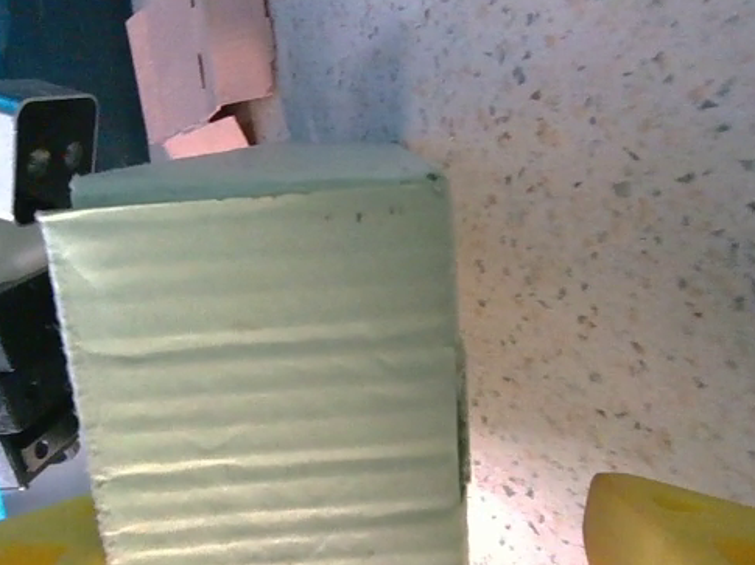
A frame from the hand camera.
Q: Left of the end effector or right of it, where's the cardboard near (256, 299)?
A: left
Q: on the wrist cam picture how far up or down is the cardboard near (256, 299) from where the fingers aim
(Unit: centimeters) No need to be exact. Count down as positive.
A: -4
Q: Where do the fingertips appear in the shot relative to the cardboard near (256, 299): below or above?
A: below
